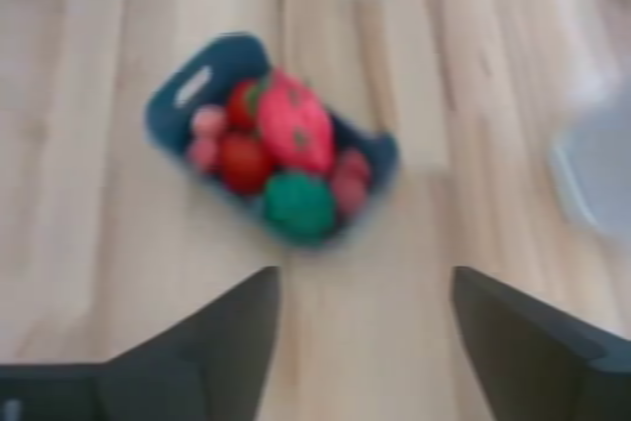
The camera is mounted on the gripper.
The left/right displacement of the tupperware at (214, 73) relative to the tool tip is 96 mm left.
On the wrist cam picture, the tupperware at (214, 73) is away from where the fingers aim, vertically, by 53 mm up.
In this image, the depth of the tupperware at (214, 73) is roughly 269 mm.
